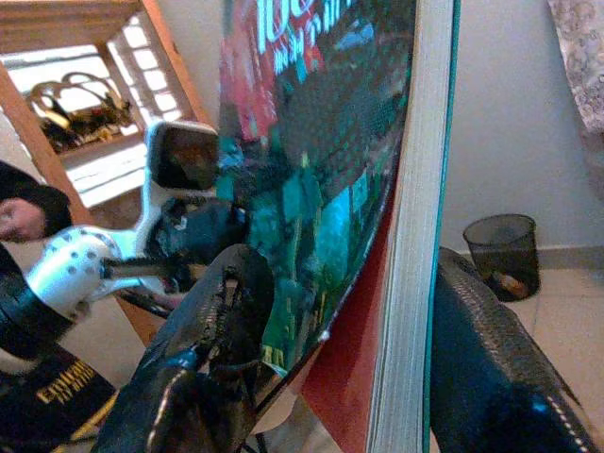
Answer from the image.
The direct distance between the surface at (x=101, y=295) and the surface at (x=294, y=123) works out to 0.241 meters.
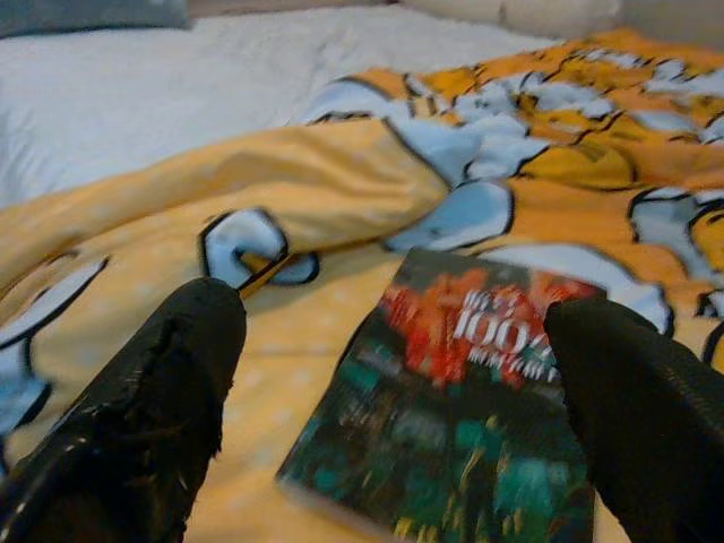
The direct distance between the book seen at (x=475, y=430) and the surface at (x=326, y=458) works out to 0.078 meters.
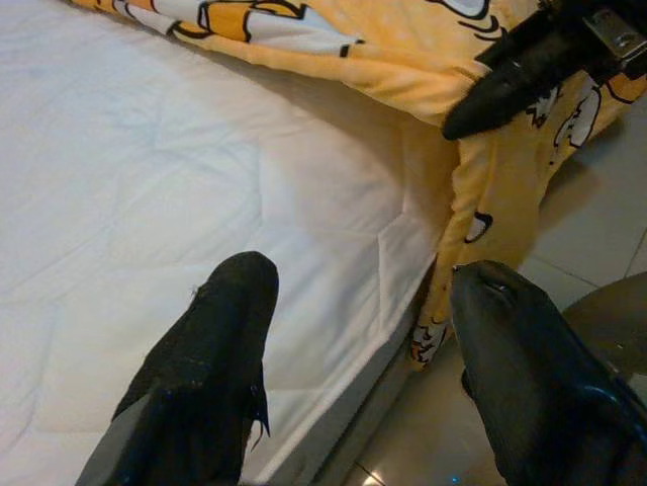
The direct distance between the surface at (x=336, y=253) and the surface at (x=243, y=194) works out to 0.083 meters.
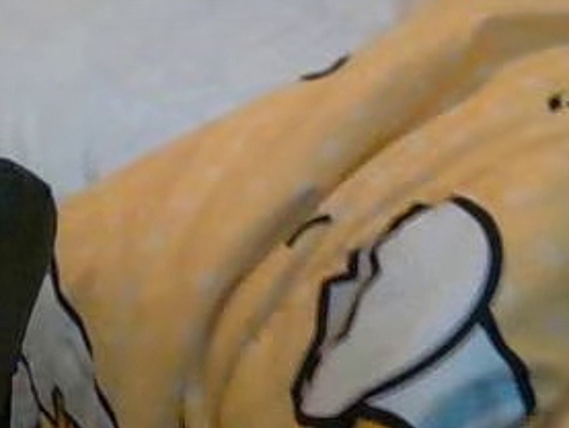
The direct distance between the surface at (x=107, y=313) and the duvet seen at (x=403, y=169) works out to 0.170 meters.
